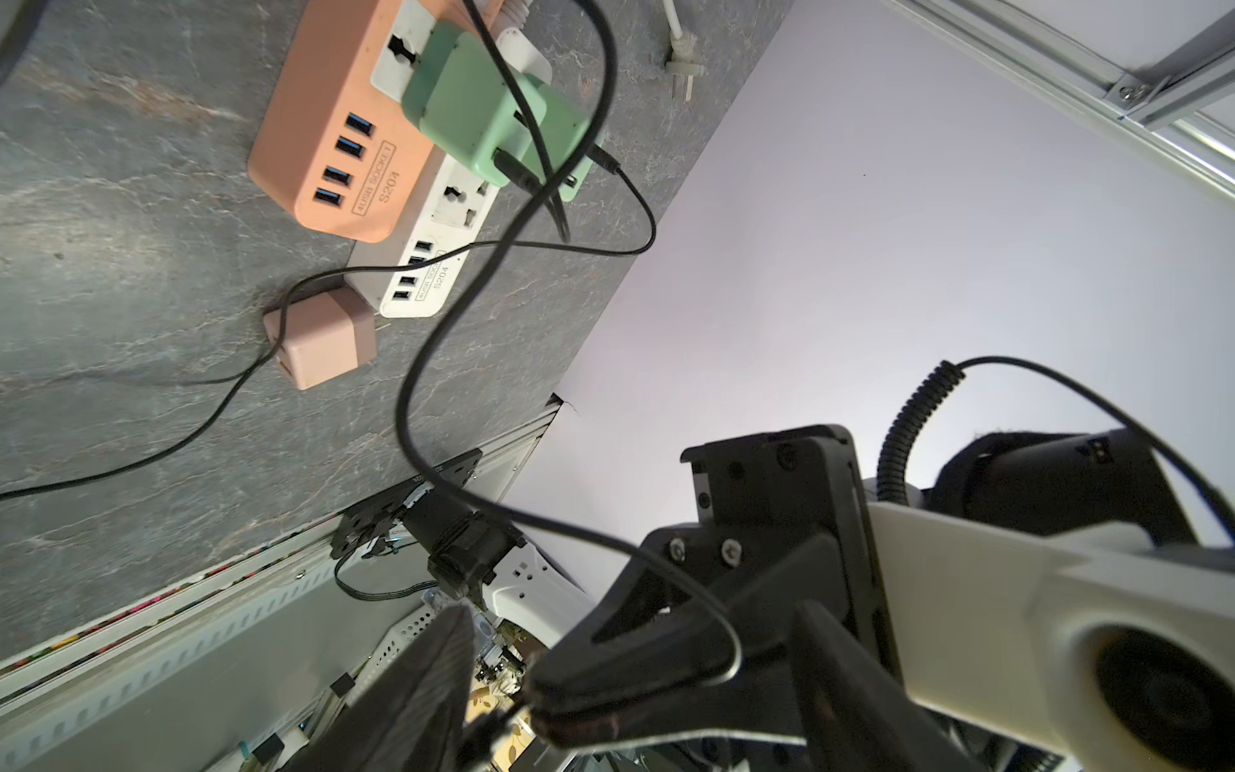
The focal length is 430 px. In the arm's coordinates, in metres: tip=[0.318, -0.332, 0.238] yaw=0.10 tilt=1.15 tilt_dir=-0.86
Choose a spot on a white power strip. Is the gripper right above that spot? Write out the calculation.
White power strip: at (444, 215)
Going straight down, the gripper lands at: (45, 93)
Gap right in the picture ≈ 0.072 m
Gap up in the picture ≈ -0.109 m
Picture right, in the arm's axes = (cos(yaw), sin(yaw)) = (cos(0.10), sin(0.10)) = (0.995, 0.100)
Picture up, in the arm's axes = (-sin(yaw), cos(yaw)) = (-0.100, 0.995)
Move = gap right * picture right + gap up * picture up = 0.072 * (0.995, 0.100) + (-0.109) * (-0.100, 0.995) = (0.083, -0.101) m
New position = tip + move = (0.318, -0.332) + (0.083, -0.101) = (0.401, -0.433) m
Length of the move = sqrt(0.083^2 + (-0.101)^2) = 0.131 m
Lined up (within 0.02 m)? 0.131 >= 0.02, so no
